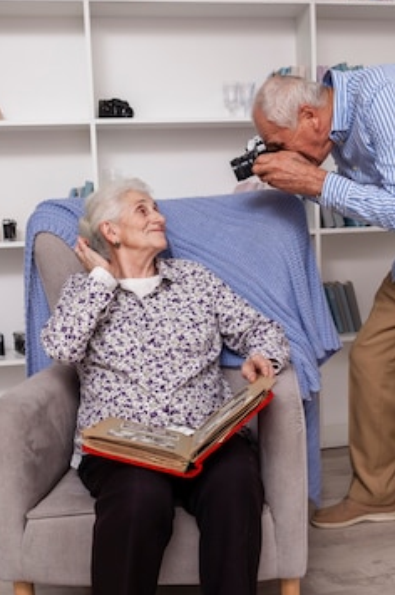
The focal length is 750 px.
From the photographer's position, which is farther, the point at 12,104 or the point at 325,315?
the point at 12,104

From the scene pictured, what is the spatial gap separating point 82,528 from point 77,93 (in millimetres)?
1954

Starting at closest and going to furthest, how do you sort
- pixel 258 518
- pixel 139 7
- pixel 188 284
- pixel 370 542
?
pixel 258 518
pixel 188 284
pixel 370 542
pixel 139 7

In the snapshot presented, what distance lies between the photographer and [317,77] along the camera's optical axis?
9.43 feet

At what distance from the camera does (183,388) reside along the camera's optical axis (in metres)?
1.67

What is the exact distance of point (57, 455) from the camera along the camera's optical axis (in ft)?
5.71

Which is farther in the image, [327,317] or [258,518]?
[327,317]

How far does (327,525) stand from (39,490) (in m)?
1.02

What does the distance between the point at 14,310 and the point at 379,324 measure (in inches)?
61.7

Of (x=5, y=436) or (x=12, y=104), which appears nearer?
(x=5, y=436)

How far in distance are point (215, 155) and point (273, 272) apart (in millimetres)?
1262

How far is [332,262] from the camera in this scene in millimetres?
3221

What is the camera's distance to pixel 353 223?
298cm

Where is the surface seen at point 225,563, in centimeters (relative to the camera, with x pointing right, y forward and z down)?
(5, 137, 49)

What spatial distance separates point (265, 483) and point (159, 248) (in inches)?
23.2

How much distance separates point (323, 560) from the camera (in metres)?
2.08

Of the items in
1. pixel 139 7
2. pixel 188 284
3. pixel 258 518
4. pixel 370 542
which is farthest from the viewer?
pixel 139 7

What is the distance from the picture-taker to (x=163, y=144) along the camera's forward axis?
308 centimetres

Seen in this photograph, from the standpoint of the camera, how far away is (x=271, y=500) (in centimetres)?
157

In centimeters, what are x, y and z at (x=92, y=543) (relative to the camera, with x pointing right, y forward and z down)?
(-20, 143, 46)

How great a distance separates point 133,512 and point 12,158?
198 cm

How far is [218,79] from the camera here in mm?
3081

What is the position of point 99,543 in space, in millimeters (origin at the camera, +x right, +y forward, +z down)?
(-177, 1376, 448)
